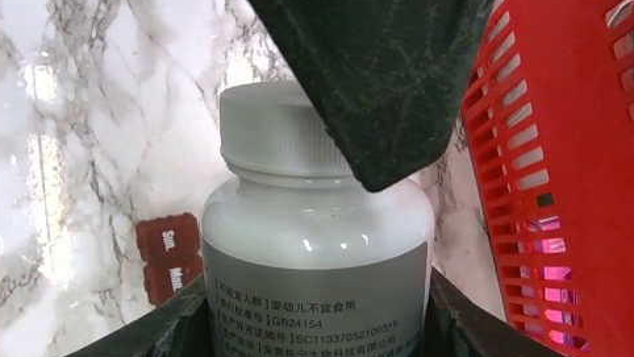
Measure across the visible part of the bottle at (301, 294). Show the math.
Actual size ≈ 4.5 cm
Edge pixels: (207, 287), (424, 304)
Size in pixels = √((424 - 207)² + (304 - 287)²) = 218 px
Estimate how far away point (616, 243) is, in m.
0.27
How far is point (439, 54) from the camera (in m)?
0.06
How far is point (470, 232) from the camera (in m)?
0.43
